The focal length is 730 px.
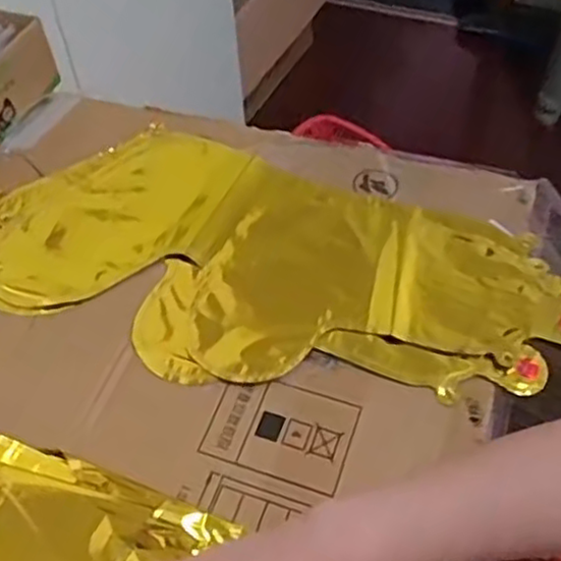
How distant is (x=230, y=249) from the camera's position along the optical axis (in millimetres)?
561

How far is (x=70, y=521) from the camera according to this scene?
1.383 ft

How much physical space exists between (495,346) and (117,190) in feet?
1.044

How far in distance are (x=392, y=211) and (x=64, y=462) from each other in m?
0.317

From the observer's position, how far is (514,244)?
0.571m

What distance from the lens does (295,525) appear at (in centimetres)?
39.4

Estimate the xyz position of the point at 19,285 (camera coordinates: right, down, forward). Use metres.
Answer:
(-0.198, 0.004, 0.551)

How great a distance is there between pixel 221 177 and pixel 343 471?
9.87 inches

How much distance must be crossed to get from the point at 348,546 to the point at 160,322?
21.6 centimetres

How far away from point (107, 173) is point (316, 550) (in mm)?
361

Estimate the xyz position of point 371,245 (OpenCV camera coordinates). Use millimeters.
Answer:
(72, -27, 574)

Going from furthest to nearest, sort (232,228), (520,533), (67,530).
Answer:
(232,228)
(67,530)
(520,533)

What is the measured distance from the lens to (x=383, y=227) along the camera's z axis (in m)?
0.582

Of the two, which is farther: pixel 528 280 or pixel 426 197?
pixel 426 197

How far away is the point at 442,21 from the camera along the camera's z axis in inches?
94.49

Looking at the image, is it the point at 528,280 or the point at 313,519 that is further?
the point at 528,280

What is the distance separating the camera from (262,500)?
0.442m

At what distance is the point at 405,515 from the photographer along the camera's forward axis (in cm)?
38.2

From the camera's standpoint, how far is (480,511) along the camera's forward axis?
14.95 inches

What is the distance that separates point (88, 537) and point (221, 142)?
374 mm

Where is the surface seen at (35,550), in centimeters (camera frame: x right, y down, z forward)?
(-13.9, 15.3, 41.1)

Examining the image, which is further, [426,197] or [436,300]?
[426,197]

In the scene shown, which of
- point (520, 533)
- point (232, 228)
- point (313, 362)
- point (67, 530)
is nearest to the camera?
point (520, 533)
